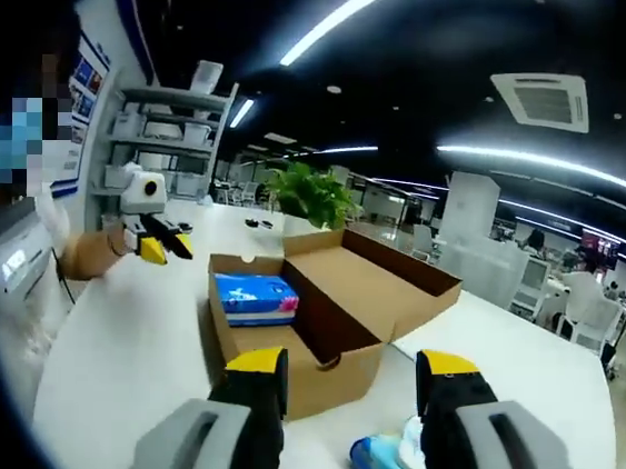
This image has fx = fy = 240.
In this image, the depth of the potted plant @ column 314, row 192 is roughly 0.83m.
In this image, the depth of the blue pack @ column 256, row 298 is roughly 0.34m.
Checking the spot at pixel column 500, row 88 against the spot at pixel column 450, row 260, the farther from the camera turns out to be the spot at pixel column 500, row 88.
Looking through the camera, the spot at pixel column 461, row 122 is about 2.55m away.
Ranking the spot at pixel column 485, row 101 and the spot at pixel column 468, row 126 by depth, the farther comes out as the spot at pixel column 468, row 126.
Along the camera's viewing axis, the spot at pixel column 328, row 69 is 2.49m out.
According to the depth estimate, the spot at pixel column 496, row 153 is 2.77m from the camera.
